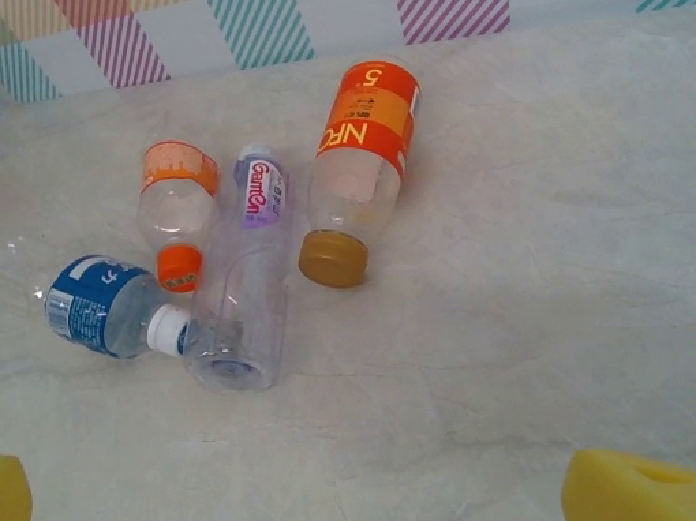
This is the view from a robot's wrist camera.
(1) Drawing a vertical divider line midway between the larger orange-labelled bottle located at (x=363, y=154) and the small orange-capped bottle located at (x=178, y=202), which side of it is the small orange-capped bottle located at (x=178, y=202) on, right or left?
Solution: Left.
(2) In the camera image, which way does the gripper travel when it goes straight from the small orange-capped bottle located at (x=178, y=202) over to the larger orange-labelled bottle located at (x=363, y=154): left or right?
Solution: Right.
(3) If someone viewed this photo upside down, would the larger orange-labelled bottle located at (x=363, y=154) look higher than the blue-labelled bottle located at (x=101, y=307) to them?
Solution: No.
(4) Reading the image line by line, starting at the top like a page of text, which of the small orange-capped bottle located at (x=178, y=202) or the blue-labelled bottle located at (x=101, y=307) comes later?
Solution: The blue-labelled bottle.
